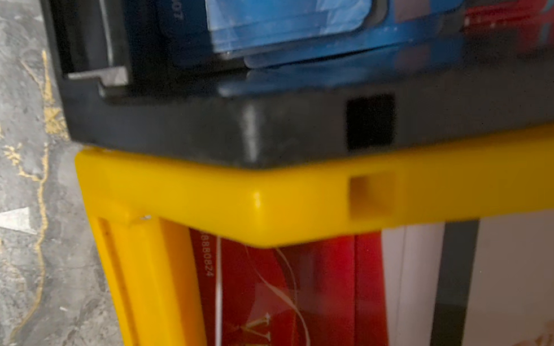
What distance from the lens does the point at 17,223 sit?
12.5cm

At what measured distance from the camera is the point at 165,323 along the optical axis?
9.4cm

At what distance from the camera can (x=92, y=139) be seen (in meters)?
0.08

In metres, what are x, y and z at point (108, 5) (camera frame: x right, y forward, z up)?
(-0.036, 0.078, 0.033)

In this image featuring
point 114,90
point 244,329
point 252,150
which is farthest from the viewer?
point 244,329

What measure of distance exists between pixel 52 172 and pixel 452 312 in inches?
5.93

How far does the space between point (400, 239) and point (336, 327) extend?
0.04 meters

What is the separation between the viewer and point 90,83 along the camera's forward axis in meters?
0.08

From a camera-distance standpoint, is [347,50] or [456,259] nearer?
[347,50]

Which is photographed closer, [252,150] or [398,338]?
[252,150]

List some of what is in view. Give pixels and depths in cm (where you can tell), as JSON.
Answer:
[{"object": "black bin", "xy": [282, 126]}, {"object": "yellow bin", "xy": [311, 197], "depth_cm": 5.9}, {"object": "thin card", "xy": [217, 326]}, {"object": "red VIP card", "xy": [257, 338], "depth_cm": 13.6}]

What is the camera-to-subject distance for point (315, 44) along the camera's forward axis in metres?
0.11

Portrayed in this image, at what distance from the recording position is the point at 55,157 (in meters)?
0.12

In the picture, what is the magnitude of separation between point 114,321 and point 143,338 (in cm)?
5.2

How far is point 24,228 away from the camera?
12.6 centimetres

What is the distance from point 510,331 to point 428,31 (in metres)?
0.10

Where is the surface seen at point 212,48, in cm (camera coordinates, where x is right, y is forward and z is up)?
(-1.8, 10.2, 3.0)

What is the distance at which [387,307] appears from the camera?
14.0cm
